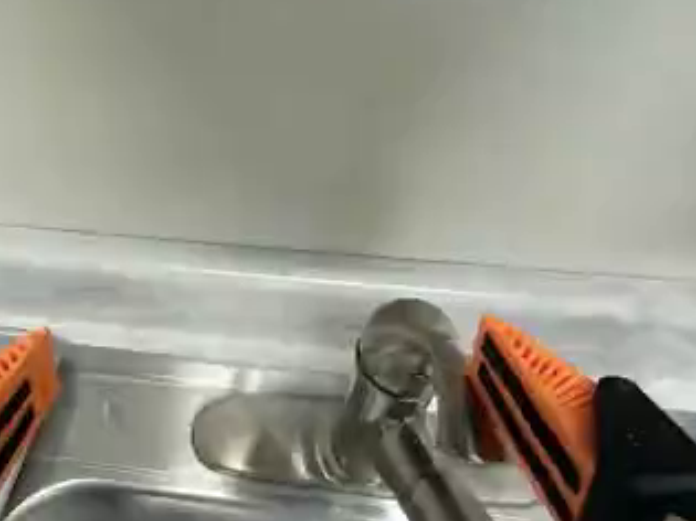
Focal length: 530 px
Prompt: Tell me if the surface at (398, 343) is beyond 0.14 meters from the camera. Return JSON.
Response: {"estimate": true}

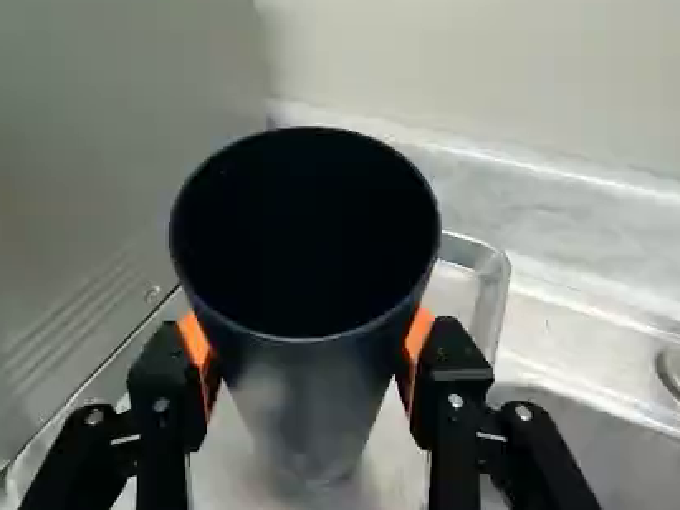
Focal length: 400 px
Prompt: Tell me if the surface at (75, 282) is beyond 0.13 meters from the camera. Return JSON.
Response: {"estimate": true}

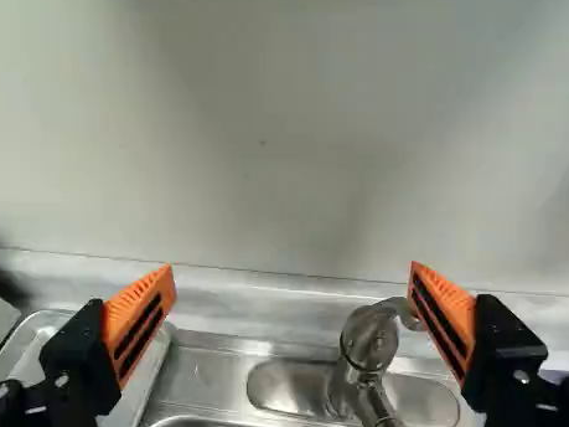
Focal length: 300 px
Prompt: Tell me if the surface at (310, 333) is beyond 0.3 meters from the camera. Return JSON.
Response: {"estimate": true}

